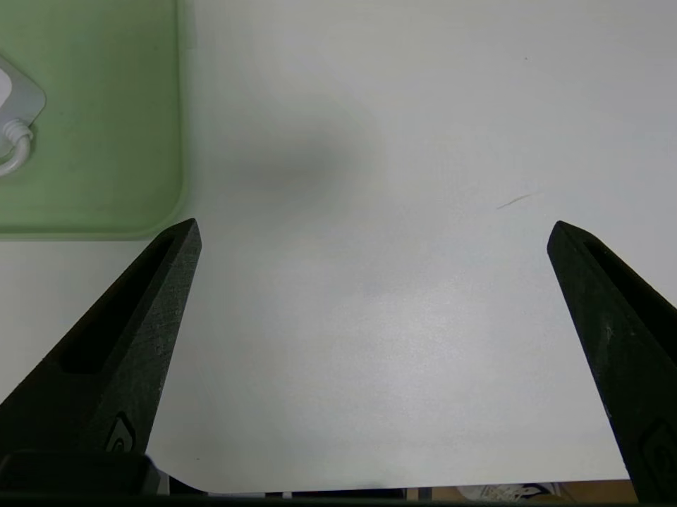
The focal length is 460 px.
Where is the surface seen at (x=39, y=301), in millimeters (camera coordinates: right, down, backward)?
(-182, 29, -273)

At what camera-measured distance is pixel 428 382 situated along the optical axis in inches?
11.55

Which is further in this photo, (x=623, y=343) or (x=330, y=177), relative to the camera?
(x=330, y=177)

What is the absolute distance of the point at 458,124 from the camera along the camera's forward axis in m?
0.28

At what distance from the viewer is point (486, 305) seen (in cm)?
29.1

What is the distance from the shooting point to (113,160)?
26.7 centimetres

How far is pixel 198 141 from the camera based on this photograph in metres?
0.27

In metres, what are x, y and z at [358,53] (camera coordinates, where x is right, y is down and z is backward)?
(0.012, -0.119, -0.272)

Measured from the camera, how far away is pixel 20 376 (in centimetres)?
27.7

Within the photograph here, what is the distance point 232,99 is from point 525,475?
1.004 feet

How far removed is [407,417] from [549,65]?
23.7 cm

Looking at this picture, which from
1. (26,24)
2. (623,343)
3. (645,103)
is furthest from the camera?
(645,103)

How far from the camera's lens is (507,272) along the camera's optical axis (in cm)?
29.0

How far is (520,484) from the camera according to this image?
1.001 ft

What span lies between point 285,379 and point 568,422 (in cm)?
18.8

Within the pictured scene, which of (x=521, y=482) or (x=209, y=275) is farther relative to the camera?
(x=521, y=482)

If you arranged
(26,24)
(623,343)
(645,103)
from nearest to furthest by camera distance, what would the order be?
(623,343) < (26,24) < (645,103)

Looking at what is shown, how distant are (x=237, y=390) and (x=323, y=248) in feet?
0.34

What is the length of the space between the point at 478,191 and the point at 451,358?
10.7 cm

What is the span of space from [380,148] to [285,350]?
0.453 feet

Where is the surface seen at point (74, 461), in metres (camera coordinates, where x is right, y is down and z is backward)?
(-0.036, 0.028, -0.061)

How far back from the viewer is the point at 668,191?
0.957 ft

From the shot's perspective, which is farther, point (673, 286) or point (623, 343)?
point (673, 286)
